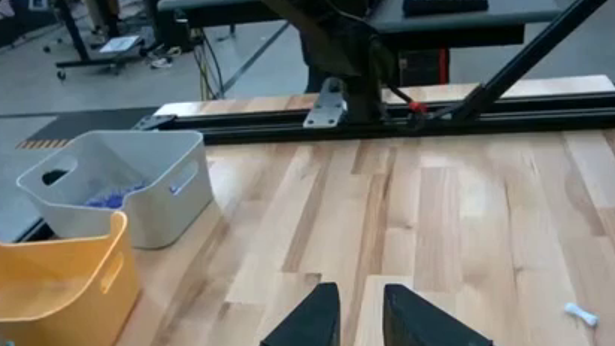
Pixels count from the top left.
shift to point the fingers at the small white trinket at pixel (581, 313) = Right: 198 mm; down: 144 mm
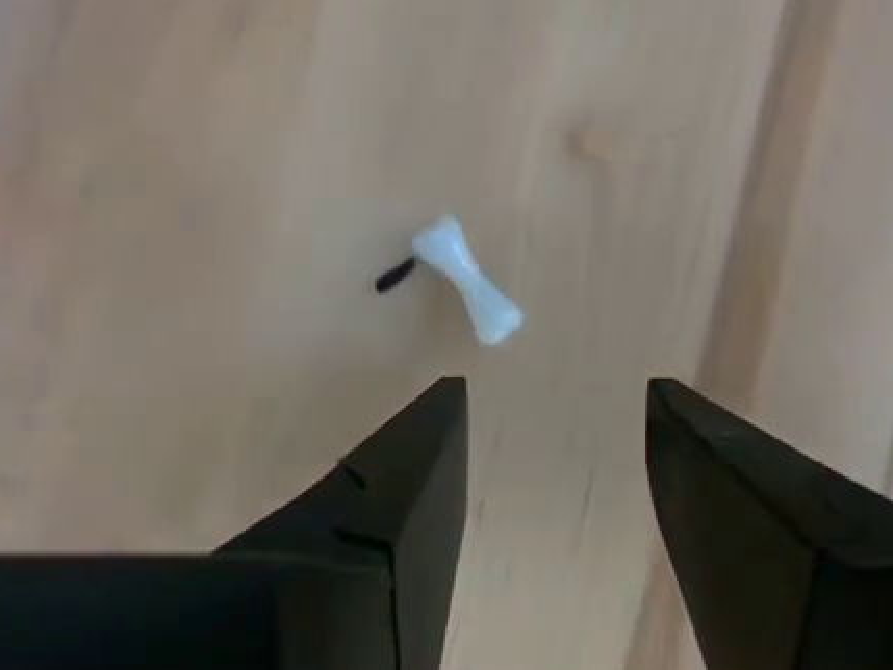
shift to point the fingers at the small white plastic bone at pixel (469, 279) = Left: 18 mm; up: 15 mm
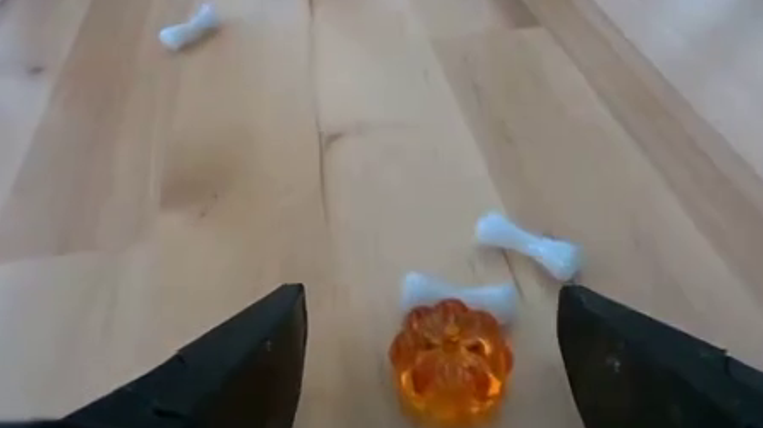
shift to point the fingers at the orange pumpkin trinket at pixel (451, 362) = Right: 3 mm; down: 7 mm
